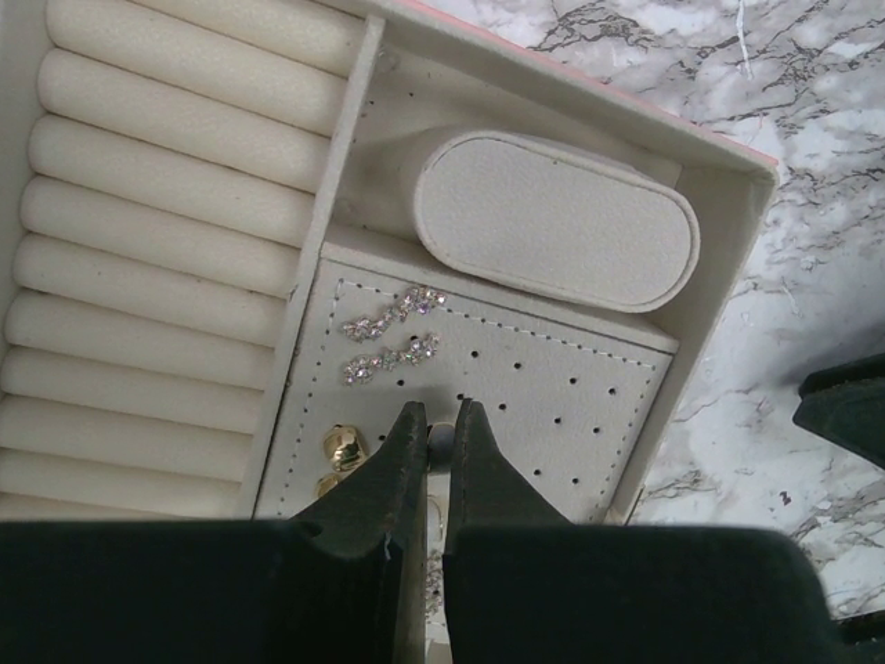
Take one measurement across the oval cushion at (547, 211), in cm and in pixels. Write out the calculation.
Actual size ≈ 3.4 cm
Edge pixels: (527, 291), (565, 145)
Size in pixels = √((565 - 527)² + (291 - 145)²) = 151 px
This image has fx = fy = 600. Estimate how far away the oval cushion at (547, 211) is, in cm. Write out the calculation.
Distance from the camera = focal length · actual size / size in pixels = 600 · 3.4 / 151 = 13.5 cm
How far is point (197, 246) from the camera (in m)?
0.138
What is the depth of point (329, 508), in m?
0.082
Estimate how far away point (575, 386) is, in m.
0.162
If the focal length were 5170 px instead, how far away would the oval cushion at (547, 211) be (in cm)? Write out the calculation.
Distance from the camera = focal length · actual size / size in pixels = 5170 · 3.4 / 151 = 116.4 cm
